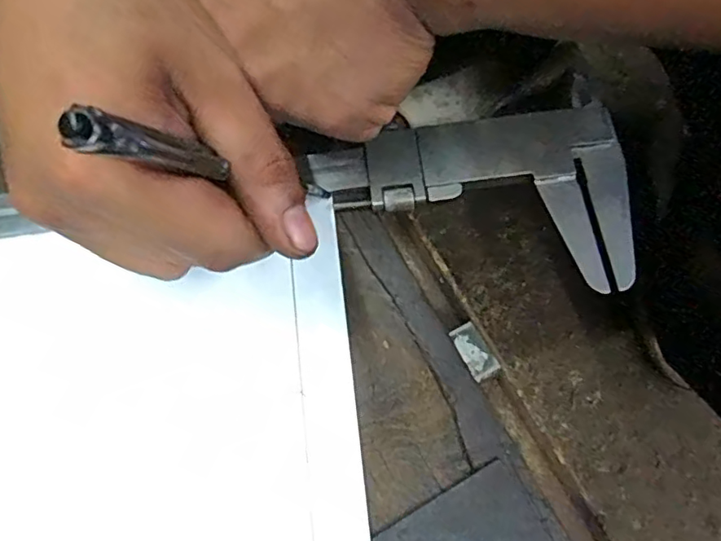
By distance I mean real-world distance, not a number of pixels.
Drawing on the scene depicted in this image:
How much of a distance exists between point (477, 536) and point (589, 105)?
19.2 cm

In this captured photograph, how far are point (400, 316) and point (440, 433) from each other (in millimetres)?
49

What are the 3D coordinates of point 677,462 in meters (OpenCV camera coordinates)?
(0.278, 0.168, 0.478)

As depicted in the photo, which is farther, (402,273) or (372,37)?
(402,273)

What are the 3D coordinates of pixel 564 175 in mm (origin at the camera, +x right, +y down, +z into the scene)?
(91, -42, 243)

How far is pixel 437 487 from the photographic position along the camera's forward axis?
206 mm

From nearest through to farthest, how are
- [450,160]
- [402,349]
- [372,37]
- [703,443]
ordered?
[372,37] < [402,349] < [450,160] < [703,443]

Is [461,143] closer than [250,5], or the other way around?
[250,5]

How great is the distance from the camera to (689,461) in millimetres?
476

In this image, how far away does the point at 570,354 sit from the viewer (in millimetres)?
511

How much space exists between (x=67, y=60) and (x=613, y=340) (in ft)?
1.61

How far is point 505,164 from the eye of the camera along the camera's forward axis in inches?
9.70

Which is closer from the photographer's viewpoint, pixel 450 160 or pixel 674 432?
pixel 450 160

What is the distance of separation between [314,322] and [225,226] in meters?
0.08

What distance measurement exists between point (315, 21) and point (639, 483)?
47.2cm

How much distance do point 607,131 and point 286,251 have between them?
0.542ft

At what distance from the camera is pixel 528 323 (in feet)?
1.73

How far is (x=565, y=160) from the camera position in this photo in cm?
24.8

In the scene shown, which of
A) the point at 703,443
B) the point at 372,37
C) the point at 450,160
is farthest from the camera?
the point at 703,443

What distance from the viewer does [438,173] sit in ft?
0.81

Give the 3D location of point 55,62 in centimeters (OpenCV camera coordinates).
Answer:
(-7.8, -5.3, 14.7)

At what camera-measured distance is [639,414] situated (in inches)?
19.52

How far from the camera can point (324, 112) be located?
200mm
